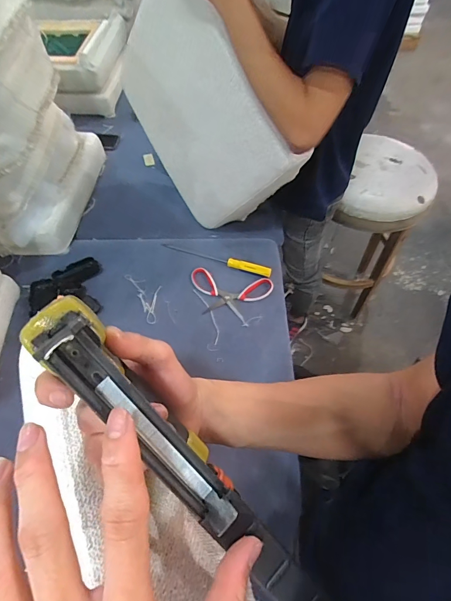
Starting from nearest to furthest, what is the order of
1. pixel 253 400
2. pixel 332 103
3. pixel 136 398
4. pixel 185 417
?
pixel 136 398 → pixel 185 417 → pixel 253 400 → pixel 332 103

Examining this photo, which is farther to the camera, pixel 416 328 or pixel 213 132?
pixel 416 328

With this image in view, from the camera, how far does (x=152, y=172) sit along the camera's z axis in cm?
117.3

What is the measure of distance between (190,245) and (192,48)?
456 mm

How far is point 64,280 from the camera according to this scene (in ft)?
3.01

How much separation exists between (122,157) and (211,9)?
0.71 m

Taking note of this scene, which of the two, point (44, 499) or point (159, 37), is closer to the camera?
point (44, 499)

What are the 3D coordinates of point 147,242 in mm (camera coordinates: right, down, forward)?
(-219, -164, 1022)

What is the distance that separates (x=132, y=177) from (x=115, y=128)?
0.27 m

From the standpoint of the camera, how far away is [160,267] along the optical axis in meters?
0.97

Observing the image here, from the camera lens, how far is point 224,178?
81.1 centimetres

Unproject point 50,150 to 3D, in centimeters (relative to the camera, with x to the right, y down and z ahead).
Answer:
(-47.8, -41.0, 99.5)

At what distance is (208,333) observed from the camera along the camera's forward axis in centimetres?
84.6

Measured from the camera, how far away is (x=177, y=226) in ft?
3.42

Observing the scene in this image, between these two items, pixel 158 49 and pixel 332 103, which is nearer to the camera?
pixel 332 103

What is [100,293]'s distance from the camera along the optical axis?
907mm

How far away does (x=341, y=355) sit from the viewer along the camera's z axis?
1.65 metres

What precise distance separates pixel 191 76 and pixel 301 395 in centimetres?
66.4

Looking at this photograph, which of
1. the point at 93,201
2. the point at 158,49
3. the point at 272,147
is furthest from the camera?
the point at 93,201

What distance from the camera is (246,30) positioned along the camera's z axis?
0.56 metres

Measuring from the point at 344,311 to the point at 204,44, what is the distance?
1.37m

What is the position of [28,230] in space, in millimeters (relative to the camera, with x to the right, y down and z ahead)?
(-489, -174, 909)

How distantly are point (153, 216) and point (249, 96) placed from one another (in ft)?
1.73
